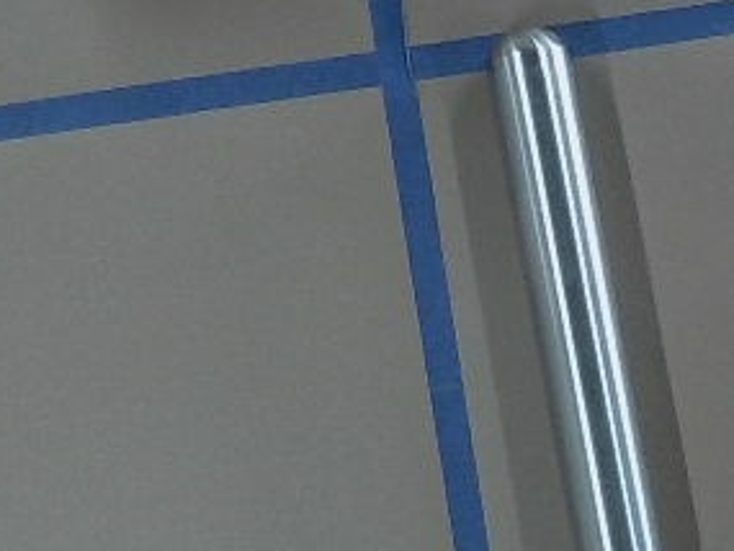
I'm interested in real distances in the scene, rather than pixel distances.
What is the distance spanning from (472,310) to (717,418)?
7.9 cm

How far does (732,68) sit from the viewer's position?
339mm

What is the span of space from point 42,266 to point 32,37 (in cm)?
6.5

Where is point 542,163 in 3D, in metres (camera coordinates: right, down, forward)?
(0.049, -0.031, 0.331)

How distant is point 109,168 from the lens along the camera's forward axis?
1.165 feet

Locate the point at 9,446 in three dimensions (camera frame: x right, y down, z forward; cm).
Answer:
(-10.1, 4.9, 36.0)

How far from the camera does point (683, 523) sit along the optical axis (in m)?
0.344

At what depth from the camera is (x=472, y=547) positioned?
0.349 m

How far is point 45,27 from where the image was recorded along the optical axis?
0.355 metres

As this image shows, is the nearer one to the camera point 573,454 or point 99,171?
point 573,454

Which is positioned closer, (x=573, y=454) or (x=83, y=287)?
(x=573, y=454)

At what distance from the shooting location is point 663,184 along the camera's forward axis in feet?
1.121

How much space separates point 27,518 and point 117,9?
0.484 ft

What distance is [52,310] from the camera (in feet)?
1.173

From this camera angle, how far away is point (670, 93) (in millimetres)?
341

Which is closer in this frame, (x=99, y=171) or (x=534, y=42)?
(x=534, y=42)

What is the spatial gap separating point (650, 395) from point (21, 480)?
0.182m

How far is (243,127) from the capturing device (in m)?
0.352

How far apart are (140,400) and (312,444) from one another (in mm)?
51

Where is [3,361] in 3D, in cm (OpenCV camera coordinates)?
(-10.2, 2.5, 35.9)

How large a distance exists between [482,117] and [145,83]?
0.315ft
